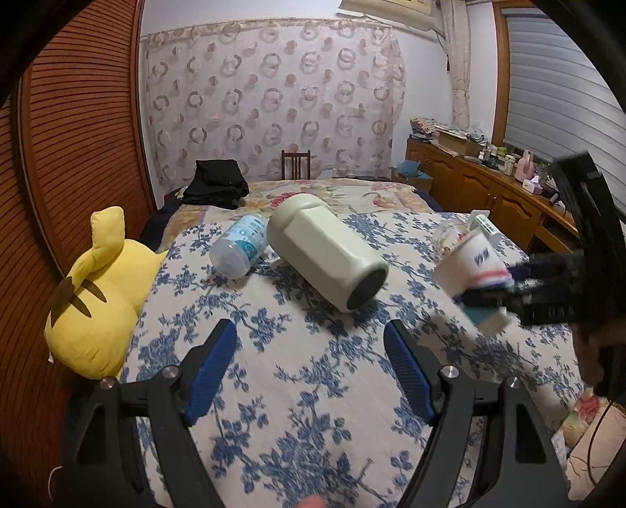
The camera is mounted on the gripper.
Can you estimate how wide the plastic bottle near column 241, row 247 actually is? Report lengths in inches. Answer in a sentence.
=> The plastic bottle near column 241, row 247 is approximately 2.1 inches in width.
Is the pale green container near column 326, row 256 or the plastic bottle near column 241, row 247 the nearer one? Answer in a sentence.
=> Between the pale green container near column 326, row 256 and the plastic bottle near column 241, row 247, the one that comes first in depth is the pale green container.
What is the distance between the camera and the floral cloth near column 297, row 375? Report lengths in inches. Answer in a sentence.
=> The floral cloth near column 297, row 375 sits 7.6 inches from the camera.
